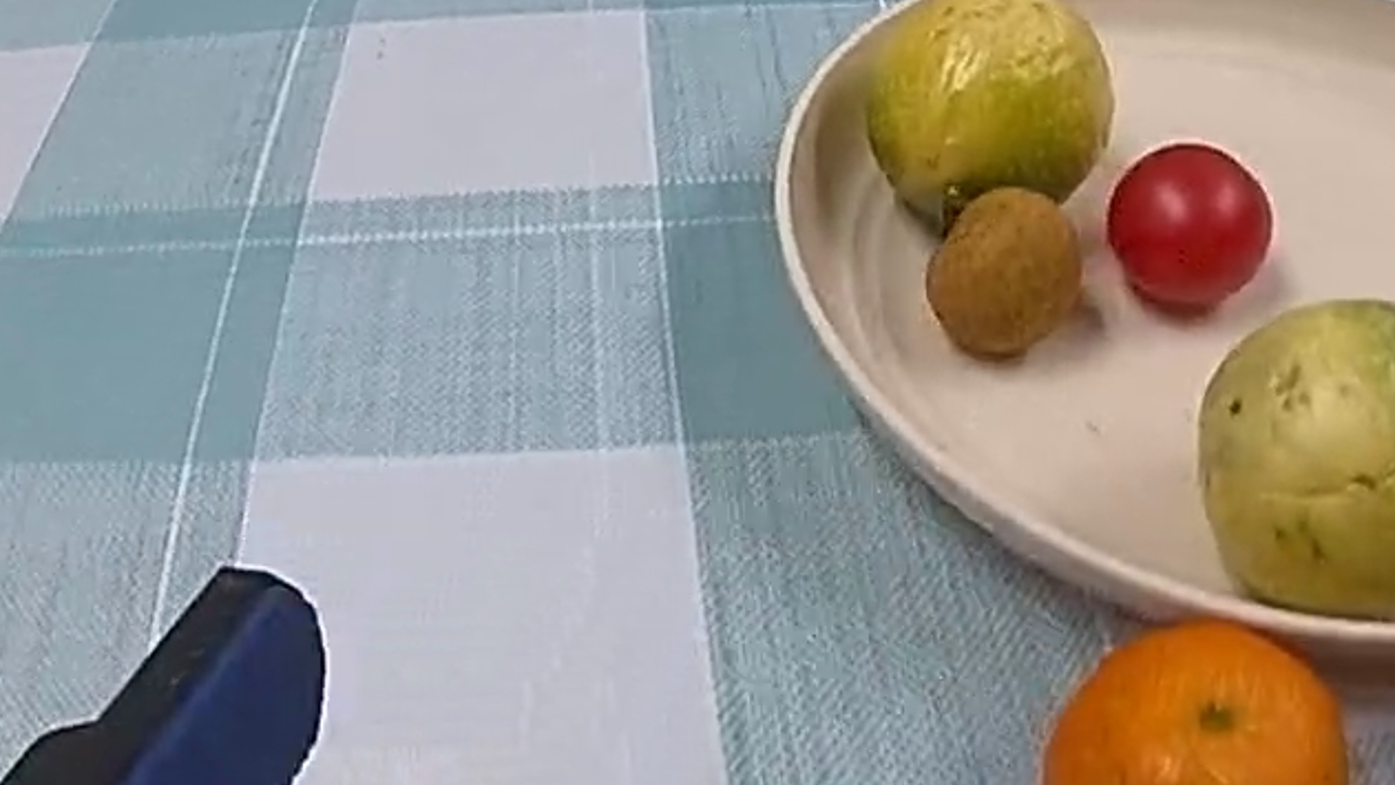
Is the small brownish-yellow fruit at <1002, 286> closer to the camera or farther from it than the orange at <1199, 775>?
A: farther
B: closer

A

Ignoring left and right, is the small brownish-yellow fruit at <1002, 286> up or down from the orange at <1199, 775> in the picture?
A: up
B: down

A

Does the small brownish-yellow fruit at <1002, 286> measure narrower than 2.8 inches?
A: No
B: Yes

B

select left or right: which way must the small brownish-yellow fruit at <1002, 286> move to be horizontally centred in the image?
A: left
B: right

A

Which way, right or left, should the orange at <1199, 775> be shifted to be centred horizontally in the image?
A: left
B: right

A

